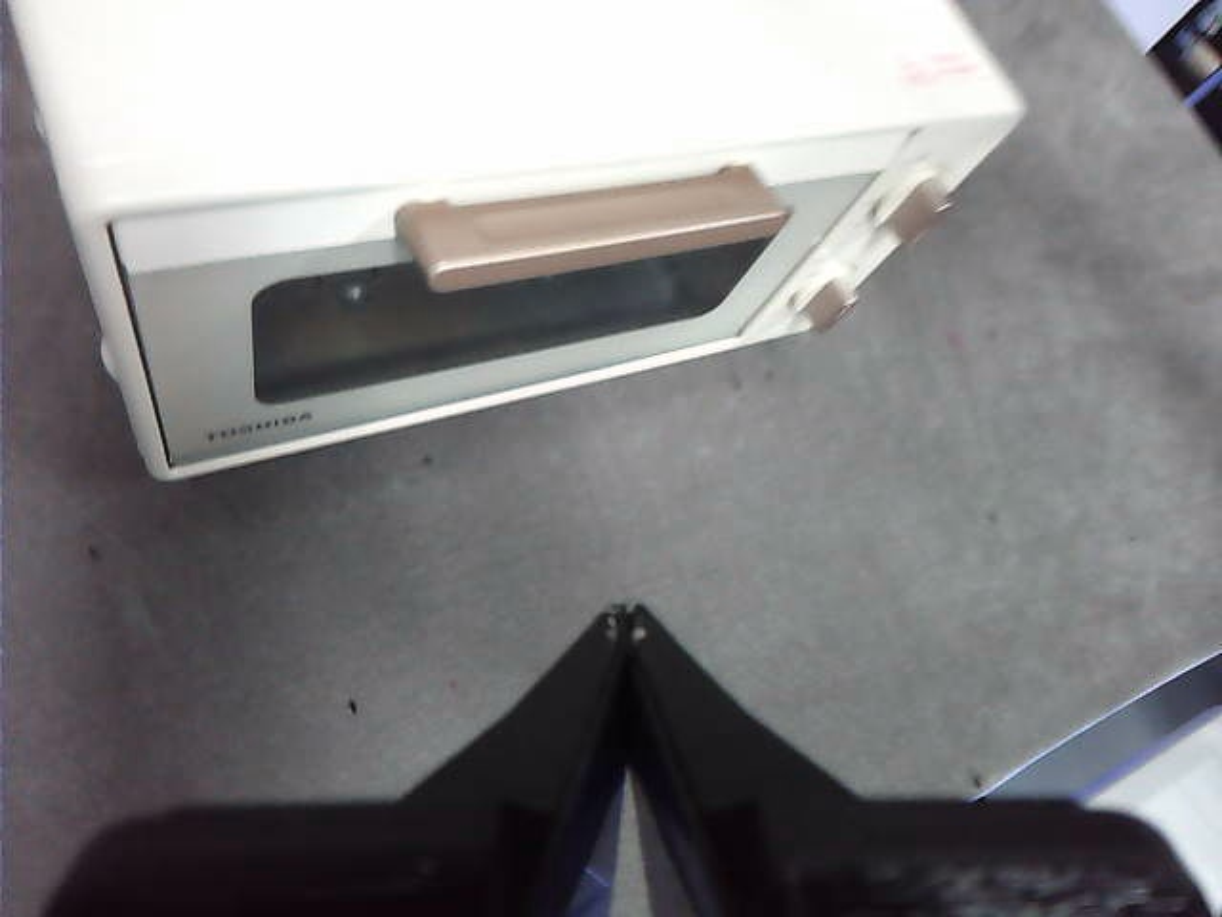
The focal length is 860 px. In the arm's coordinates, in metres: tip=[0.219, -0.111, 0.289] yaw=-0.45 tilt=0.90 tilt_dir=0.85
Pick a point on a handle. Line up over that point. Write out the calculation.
Handle: at (468, 247)
Spot straight below the gripper: (408, 846)
Gap right in the picture ≈ -0.022 m (as if seen from straight overhead; perspective puts the point's pixel right of the landing spot)
Gap up in the picture ≈ 0.145 m
Picture right, in the arm's axes = (cos(yaw), sin(yaw)) = (cos(-0.45), sin(-0.45)) = (0.900, -0.435)
Picture up, in the arm's axes = (-sin(yaw), cos(yaw)) = (0.435, 0.900)
Move = gap right × picture right + gap up × picture up = -0.022 × (0.900, -0.435) + 0.145 × (0.435, 0.900) = (0.043, 0.140) m
Target = tip + move = (0.219, -0.111) + (0.043, 0.140) = (0.262, 0.029) m
Distance to move = √(0.043² + 0.140²) = 0.146 m
Already lined up (within 0.02 m)? 0.146 ≥ 0.02, so no
